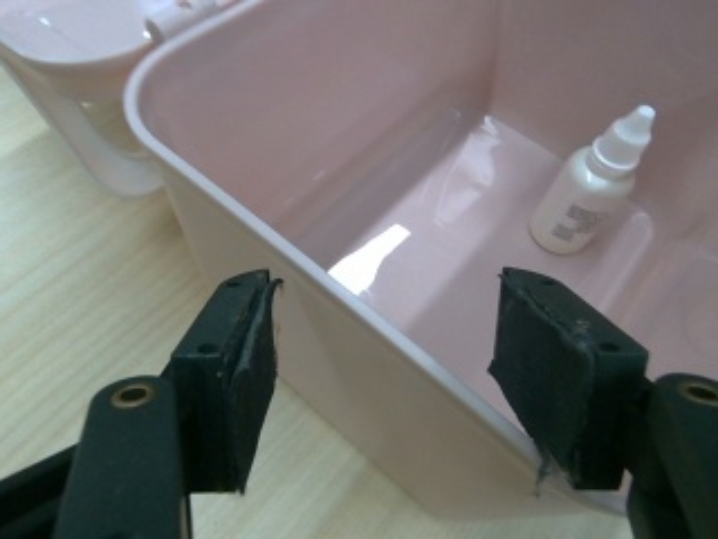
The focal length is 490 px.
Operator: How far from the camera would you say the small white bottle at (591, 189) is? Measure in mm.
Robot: Its depth is about 216mm.
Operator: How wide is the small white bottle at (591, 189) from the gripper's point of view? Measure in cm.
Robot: That'd be about 3.1cm.
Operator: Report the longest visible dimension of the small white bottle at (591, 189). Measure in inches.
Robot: That's around 3.2in.
